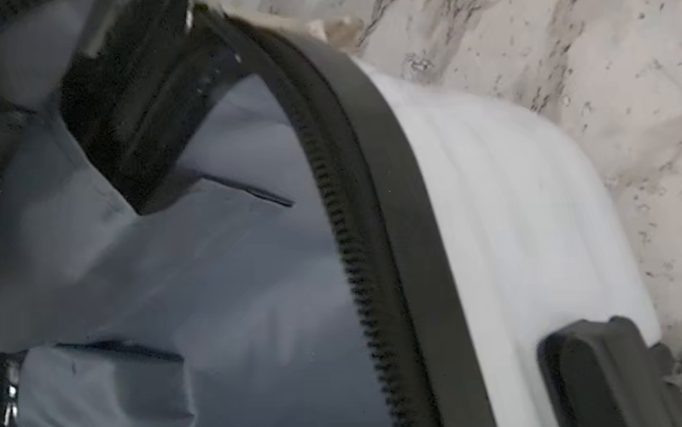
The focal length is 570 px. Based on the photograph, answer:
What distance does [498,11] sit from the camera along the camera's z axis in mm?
219

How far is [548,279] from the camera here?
128mm

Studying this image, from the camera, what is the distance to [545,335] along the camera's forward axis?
11.8cm

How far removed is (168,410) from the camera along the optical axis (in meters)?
0.29

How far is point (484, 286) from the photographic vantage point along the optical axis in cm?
11.2

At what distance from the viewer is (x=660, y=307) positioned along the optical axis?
0.567 ft

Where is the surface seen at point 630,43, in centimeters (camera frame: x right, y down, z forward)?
(9.6, -5.3, 17.7)

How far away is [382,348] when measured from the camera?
0.323 feet

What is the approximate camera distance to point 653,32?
17.1 centimetres

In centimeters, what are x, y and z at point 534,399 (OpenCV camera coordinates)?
(3.9, 3.4, 10.8)

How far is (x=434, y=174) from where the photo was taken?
0.380ft

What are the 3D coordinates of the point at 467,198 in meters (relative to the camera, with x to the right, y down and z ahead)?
(0.028, -0.003, 0.120)
